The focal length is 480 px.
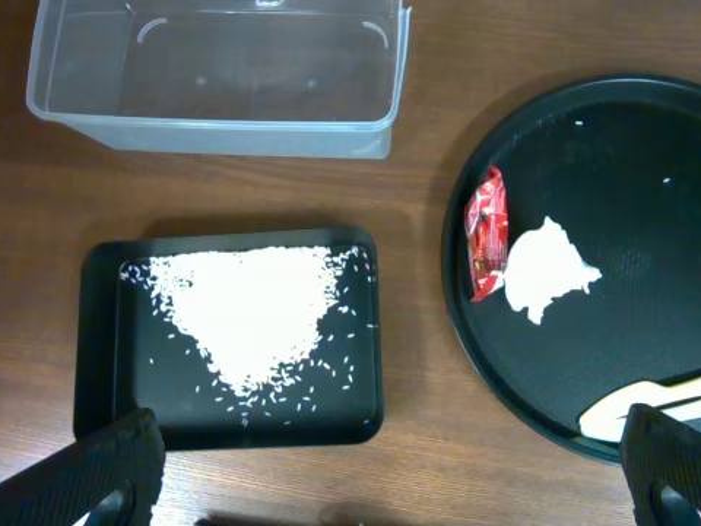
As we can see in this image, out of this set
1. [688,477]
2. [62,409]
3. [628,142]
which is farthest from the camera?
[62,409]

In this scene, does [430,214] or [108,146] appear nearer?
[430,214]

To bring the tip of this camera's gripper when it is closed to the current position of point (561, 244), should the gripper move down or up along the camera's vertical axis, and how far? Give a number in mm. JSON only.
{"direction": "up", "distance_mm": 50}

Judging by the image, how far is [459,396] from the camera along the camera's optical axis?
0.424 metres

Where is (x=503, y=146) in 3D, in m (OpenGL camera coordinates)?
(0.150, 0.114, -0.452)

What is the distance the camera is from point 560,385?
16.17 inches

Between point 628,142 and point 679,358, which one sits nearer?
point 679,358

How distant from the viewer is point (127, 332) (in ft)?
1.548

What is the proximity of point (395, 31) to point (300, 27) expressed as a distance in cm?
10.1

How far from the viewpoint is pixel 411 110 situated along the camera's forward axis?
1.563 feet

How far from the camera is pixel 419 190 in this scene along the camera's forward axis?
46.1 cm

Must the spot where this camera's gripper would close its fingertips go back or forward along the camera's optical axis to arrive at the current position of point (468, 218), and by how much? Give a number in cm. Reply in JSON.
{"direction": "forward", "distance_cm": 32.2}

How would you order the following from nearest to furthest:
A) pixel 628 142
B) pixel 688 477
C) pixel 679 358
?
1. pixel 688 477
2. pixel 679 358
3. pixel 628 142

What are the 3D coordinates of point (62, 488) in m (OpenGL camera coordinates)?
(-0.041, -0.033, -0.072)

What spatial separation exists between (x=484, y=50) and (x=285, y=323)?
0.341 meters

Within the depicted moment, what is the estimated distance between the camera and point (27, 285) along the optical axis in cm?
49.9

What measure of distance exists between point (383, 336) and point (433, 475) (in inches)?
5.14

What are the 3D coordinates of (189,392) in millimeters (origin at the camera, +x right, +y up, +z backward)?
(-148, -120, -455)

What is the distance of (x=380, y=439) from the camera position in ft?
1.403

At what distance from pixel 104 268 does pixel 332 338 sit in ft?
0.736

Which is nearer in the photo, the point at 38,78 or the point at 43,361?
the point at 38,78

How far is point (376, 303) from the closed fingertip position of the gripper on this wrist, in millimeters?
332

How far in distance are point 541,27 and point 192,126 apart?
360 millimetres

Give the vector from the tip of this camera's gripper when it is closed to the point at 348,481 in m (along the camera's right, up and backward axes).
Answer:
(-0.010, -0.162, -0.330)

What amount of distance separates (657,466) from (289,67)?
0.499 meters

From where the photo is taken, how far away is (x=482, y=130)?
1.520ft

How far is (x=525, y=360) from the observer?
0.419 m
